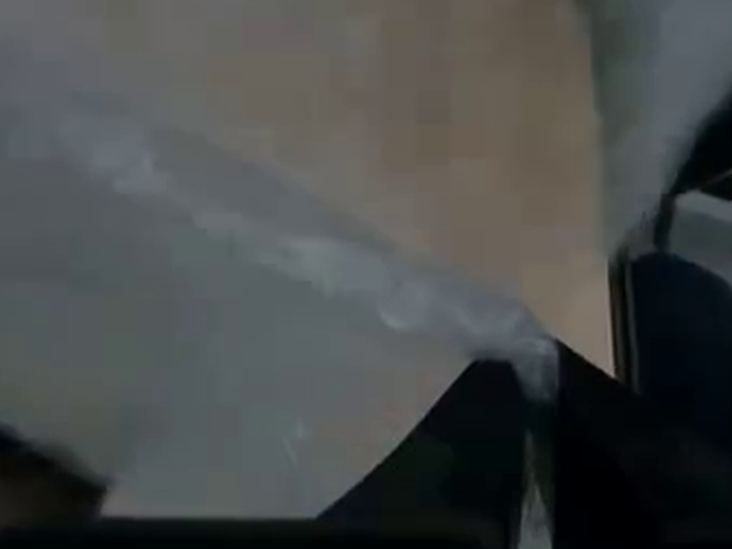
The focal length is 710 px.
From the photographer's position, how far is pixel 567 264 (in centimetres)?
36.2

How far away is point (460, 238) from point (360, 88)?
84 millimetres

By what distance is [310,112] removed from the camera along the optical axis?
1.003ft

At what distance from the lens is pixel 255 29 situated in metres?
0.301

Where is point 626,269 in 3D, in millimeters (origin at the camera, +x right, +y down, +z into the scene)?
(151, -3, 393)

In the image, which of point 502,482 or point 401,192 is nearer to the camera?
point 502,482

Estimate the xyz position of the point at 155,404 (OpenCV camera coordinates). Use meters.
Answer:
(-0.061, 0.038, 0.220)

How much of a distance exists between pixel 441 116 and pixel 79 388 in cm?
21.2

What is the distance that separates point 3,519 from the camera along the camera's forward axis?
0.660 ft

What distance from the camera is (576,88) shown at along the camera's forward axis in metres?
0.420

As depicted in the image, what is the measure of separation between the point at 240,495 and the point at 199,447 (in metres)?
0.020

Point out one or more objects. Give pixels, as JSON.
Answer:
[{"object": "bubble wrap", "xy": [506, 351]}]

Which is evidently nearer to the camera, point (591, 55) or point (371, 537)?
point (371, 537)

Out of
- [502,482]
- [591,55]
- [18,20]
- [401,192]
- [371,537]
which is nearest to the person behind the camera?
[371,537]

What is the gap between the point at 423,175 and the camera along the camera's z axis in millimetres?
329

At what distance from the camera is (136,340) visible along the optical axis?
0.224 meters

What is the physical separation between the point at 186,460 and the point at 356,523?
0.645 feet

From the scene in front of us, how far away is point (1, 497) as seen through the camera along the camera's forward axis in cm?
20.2
